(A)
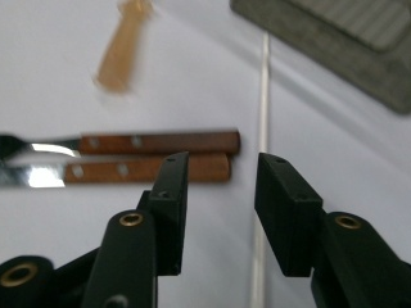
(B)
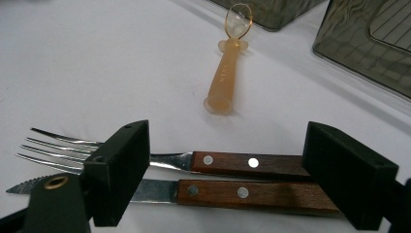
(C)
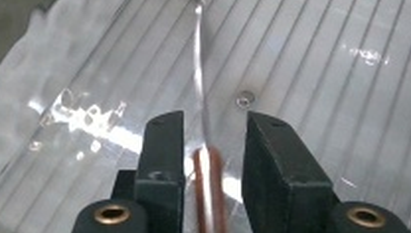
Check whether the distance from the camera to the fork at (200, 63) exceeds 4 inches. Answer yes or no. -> yes
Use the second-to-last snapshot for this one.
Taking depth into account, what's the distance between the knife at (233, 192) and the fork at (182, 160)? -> 1.4 inches
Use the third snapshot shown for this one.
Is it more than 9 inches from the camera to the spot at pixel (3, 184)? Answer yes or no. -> no
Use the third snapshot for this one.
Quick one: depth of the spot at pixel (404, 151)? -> 6.9 inches
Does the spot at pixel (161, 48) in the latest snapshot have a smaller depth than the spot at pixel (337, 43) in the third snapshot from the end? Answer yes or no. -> no
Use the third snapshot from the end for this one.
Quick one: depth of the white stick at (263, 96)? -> 7.2 inches
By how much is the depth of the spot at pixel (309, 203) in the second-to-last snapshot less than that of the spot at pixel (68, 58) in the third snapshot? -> 2.9 inches
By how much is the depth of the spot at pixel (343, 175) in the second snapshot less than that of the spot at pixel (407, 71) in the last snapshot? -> 4.7 inches
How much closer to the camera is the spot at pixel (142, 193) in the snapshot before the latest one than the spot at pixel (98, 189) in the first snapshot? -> 1.7 inches
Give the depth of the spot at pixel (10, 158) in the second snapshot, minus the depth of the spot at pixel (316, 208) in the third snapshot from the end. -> 2.9 inches
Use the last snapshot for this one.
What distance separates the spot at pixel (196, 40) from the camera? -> 7.8 inches
